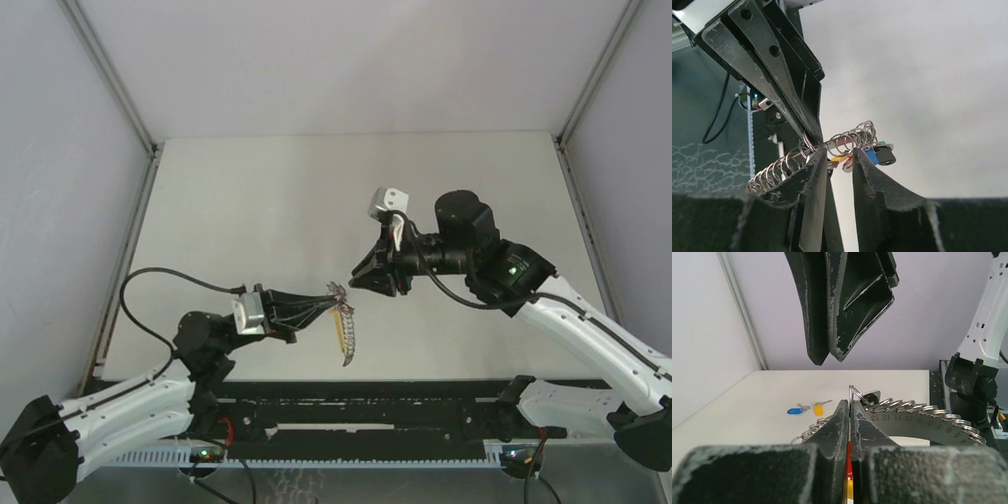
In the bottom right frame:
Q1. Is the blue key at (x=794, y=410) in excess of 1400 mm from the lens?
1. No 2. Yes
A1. 1

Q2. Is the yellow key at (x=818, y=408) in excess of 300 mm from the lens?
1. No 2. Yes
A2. 2

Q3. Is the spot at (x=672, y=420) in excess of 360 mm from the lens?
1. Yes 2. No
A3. 1

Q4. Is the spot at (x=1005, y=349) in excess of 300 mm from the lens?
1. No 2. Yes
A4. 2

